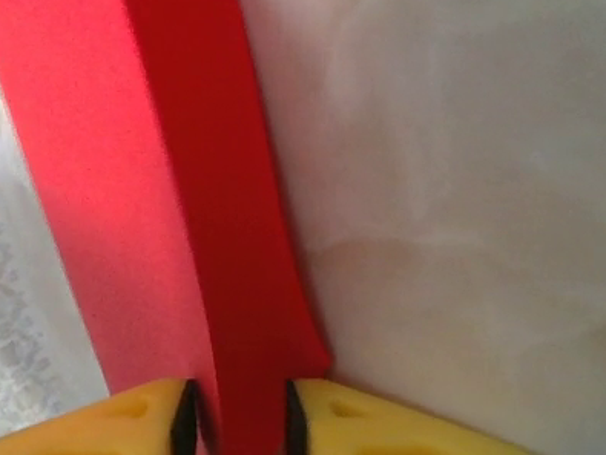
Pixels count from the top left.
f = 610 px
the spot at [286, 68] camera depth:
8cm
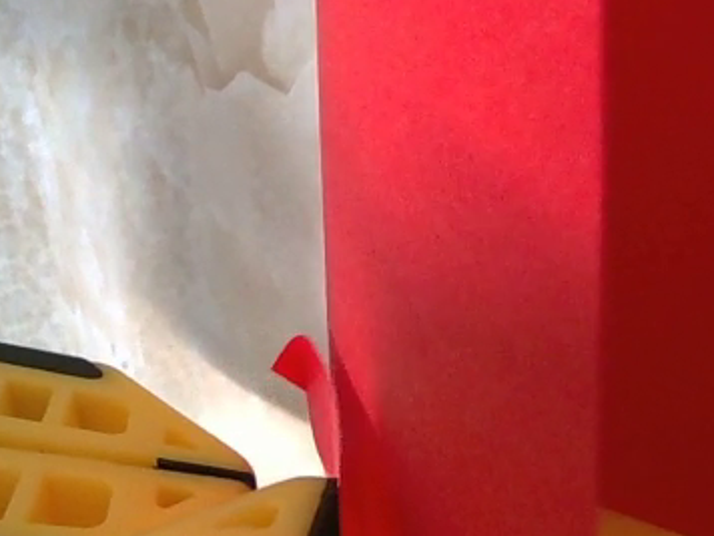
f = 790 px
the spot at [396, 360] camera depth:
8cm
